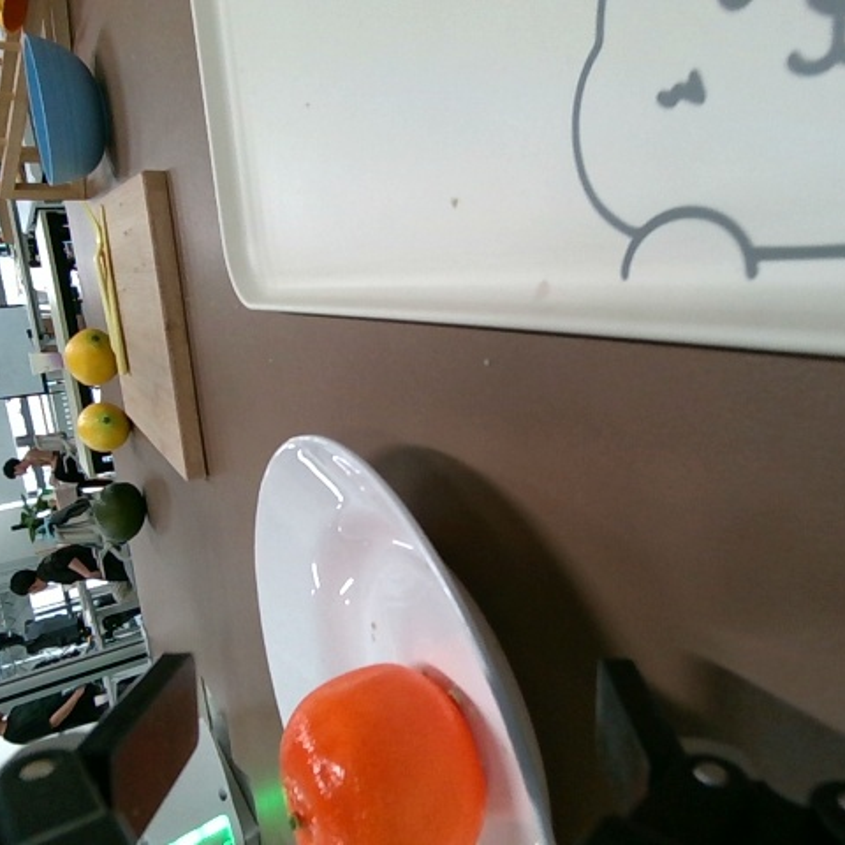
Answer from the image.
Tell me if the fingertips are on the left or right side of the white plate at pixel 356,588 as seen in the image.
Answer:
Right
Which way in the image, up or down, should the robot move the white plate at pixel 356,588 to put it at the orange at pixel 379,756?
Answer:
Down
